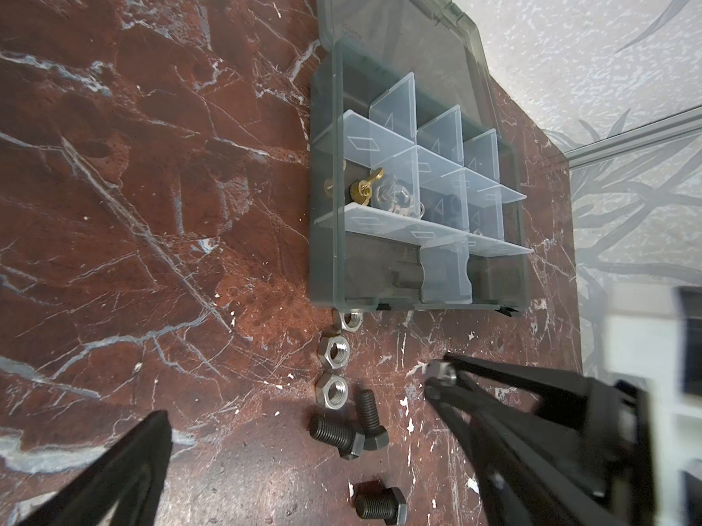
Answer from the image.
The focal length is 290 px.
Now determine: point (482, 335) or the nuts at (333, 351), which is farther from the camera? I think point (482, 335).
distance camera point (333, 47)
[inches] Its depth is about 8.9 in.
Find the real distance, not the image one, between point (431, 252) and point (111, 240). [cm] 27.6 cm or so.
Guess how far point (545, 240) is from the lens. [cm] Its depth is about 58.2 cm.
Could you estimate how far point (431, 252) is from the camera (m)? It's about 0.322 m away.
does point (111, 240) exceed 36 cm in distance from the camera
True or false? False.
